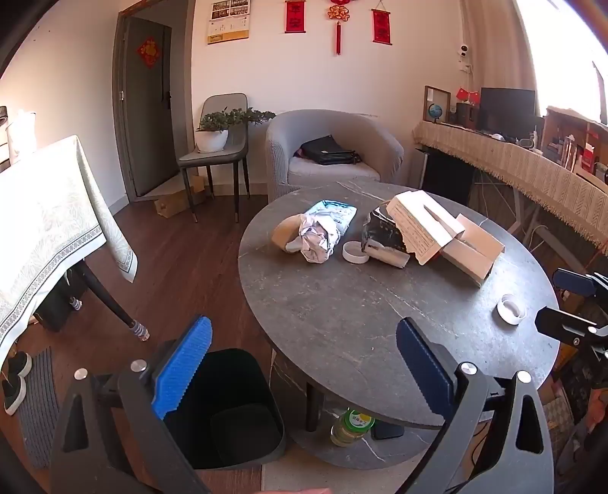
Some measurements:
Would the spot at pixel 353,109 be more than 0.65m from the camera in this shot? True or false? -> True.
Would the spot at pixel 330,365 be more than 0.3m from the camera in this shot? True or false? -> False.
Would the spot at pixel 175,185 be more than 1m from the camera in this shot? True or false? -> True.
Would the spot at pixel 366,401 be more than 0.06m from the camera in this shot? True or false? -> True.
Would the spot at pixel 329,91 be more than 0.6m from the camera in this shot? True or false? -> True.
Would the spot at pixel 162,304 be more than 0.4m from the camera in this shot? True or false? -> True.
